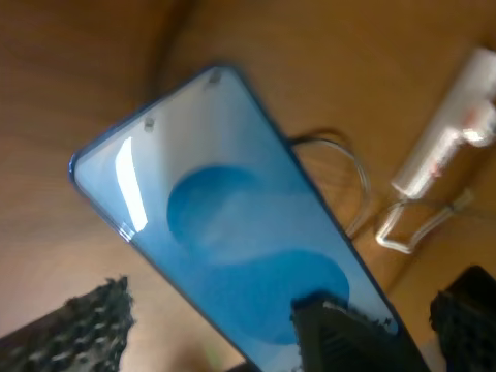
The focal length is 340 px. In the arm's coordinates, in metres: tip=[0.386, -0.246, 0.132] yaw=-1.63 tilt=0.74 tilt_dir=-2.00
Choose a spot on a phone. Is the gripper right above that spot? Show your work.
Phone: at (254, 247)
Where the gripper would land: (112, 115)
Offset right in the image: about 0.019 m
Offset up in the image: about -0.027 m
Image right, in the arm's axes = (cos(yaw), sin(yaw)) = (cos(-1.63), sin(-1.63)) = (-0.059, -0.998)
Image up, in the arm's axes = (-sin(yaw), cos(yaw)) = (0.998, -0.059)
Move = offset right * image right + offset up * image up = 0.019 * (-0.059, -0.998) + (-0.027) * (0.998, -0.059) = (-0.028, -0.017) m
Target = tip + move = (0.386, -0.246) + (-0.028, -0.017) = (0.358, -0.263) m
Distance to move = sqrt((-0.028)^2 + (-0.017)^2) = 0.033 m
Lined up (within 0.02 m)? 0.033 >= 0.02, so no
